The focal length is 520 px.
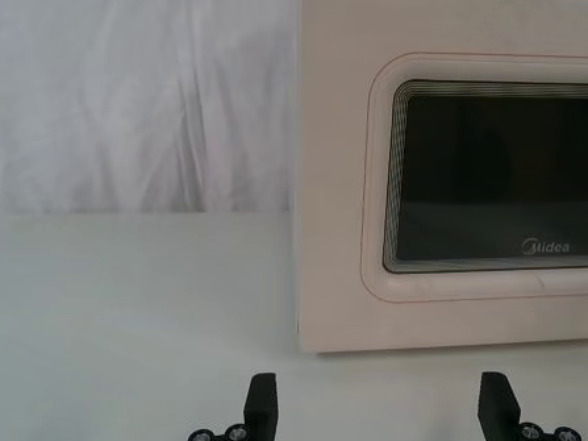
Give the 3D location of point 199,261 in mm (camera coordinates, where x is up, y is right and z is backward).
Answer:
(-40, -92, -526)

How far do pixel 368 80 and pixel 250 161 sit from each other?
422mm

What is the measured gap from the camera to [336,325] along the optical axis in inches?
13.75

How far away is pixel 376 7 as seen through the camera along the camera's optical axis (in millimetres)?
269

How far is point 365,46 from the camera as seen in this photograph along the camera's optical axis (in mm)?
277

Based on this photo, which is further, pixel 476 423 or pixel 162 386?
pixel 162 386

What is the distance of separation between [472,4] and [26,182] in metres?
0.618

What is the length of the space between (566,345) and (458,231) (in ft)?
0.454

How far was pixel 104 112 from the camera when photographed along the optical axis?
0.667m

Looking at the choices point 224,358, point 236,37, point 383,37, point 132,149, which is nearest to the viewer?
point 383,37

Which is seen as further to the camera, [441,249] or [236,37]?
[236,37]

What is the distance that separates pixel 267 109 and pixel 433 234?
389mm

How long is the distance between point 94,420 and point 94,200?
0.427m

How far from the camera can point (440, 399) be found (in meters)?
0.335

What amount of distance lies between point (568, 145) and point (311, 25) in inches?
6.86

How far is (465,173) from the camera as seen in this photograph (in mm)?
313

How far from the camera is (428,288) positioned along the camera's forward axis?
34.0cm

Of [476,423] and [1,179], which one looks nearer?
[476,423]

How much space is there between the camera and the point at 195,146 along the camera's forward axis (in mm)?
686

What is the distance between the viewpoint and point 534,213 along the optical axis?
328 mm

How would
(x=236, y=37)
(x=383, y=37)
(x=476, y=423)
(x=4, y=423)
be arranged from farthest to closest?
(x=236, y=37) → (x=4, y=423) → (x=476, y=423) → (x=383, y=37)

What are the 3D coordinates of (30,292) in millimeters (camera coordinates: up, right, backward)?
(-63, -227, -477)

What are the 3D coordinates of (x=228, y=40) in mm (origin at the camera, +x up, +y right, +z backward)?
(217, -78, -634)
